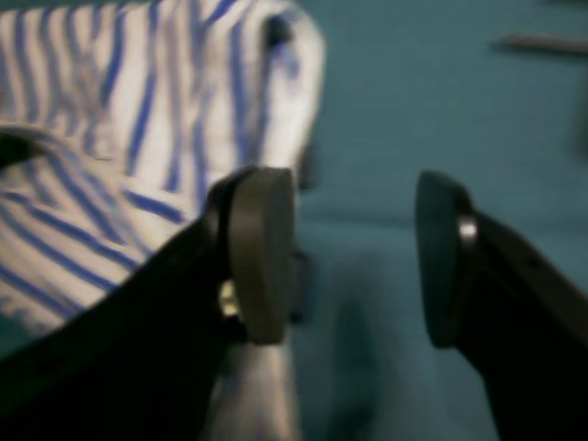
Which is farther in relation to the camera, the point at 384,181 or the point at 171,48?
the point at 171,48

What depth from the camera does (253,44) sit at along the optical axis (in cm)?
18.7

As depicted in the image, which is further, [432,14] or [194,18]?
[194,18]

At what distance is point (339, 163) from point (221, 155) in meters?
0.06

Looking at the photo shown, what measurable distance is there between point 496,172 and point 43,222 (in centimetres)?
24.6

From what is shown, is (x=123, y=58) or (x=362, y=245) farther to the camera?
(x=123, y=58)

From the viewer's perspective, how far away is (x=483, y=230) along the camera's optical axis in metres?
0.08

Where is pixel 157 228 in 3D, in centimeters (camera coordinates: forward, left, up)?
(22.5, 6.9, -0.4)

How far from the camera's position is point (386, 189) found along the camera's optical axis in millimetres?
172

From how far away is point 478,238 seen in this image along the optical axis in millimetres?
79

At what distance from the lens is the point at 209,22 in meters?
0.20

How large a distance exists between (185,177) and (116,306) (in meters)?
0.15

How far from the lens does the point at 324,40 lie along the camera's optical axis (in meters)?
0.18

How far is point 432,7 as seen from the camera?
0.519 ft

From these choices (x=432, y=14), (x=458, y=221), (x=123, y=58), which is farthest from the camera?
(x=123, y=58)

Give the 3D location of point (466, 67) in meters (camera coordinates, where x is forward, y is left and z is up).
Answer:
(0.154, -0.068, 0.060)

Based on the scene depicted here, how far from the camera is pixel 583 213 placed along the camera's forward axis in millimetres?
137

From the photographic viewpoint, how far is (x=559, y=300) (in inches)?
2.40

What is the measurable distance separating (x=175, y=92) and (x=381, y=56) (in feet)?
0.35

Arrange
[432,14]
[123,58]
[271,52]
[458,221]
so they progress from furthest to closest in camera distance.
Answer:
[123,58] > [271,52] > [432,14] > [458,221]

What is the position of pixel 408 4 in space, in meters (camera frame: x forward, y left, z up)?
(0.162, -0.047, 0.088)

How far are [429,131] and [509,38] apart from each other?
0.04m

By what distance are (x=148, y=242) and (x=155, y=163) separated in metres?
0.04
